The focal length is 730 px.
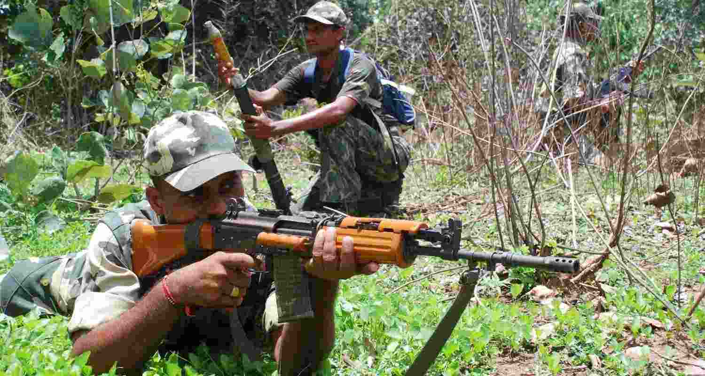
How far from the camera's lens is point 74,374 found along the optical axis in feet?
7.10

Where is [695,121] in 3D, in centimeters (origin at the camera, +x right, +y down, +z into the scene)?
(229, -44, 487)

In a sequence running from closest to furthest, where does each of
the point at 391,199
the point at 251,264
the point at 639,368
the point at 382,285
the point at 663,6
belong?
1. the point at 251,264
2. the point at 639,368
3. the point at 382,285
4. the point at 391,199
5. the point at 663,6

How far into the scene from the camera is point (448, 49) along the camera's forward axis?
369 centimetres

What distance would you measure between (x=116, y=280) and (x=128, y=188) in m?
2.49

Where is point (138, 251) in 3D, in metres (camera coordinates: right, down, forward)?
(-0.71, 0.21, 2.43)

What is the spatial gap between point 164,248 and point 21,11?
5787 mm

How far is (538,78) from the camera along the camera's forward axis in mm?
5262

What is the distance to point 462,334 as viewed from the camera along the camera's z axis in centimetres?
273

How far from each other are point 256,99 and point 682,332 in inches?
147

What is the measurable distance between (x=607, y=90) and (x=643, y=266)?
8.11ft

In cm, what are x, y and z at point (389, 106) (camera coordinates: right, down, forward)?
(30, -66, 587)

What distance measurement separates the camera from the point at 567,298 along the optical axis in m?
3.45

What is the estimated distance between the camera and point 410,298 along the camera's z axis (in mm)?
3443

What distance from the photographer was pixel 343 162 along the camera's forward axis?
561 cm

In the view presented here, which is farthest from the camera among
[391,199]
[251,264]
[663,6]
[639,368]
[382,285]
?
[663,6]

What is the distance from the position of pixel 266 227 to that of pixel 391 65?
682 centimetres

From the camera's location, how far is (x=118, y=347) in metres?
2.24

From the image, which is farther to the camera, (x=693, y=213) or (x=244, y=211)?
(x=693, y=213)

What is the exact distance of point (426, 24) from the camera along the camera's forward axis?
904 centimetres

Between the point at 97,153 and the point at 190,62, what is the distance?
209 inches

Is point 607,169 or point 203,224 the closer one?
point 203,224

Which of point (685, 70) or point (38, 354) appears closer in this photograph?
point (38, 354)
